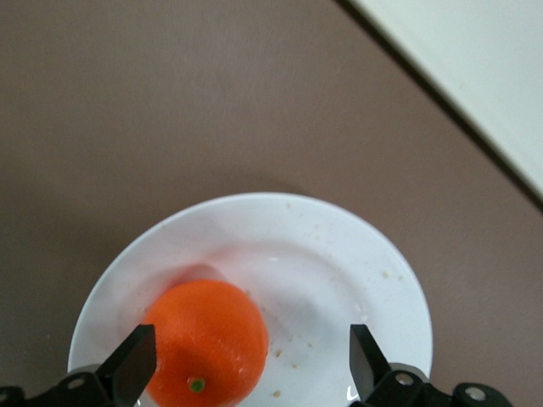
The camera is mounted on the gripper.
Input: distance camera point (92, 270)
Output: 21.7 centimetres.
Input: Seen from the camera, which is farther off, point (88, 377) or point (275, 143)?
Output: Point (275, 143).
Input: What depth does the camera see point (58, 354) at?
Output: 22.2 centimetres.
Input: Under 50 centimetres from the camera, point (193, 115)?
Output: Yep.
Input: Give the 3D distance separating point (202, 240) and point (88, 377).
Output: 9.4 centimetres.
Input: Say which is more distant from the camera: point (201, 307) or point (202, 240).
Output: Point (202, 240).
